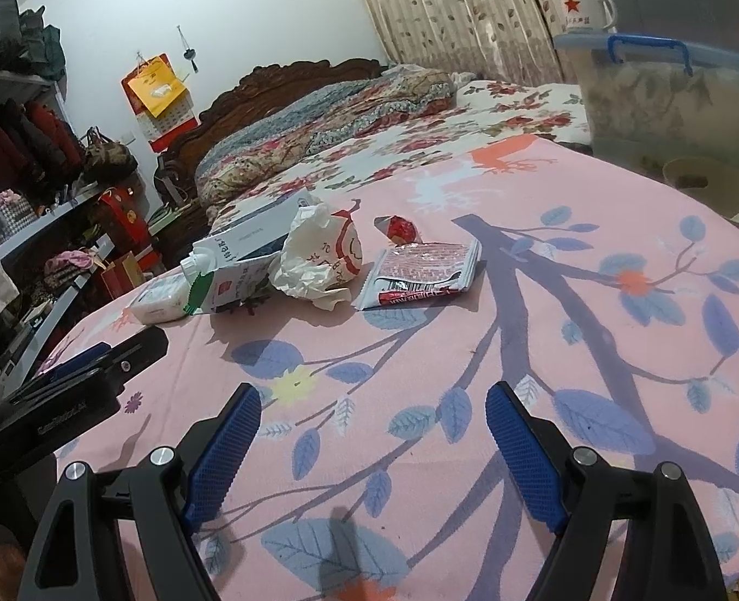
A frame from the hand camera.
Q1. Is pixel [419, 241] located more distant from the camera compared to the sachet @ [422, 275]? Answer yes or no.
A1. Yes

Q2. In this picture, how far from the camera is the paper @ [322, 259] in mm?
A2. 255 mm

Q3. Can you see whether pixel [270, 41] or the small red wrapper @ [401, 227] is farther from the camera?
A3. Pixel [270, 41]

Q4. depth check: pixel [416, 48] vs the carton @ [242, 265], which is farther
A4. Pixel [416, 48]

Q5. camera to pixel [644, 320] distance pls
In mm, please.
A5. 148 mm

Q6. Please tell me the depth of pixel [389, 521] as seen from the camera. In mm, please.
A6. 122 mm

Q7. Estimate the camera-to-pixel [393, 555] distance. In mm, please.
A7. 108 mm

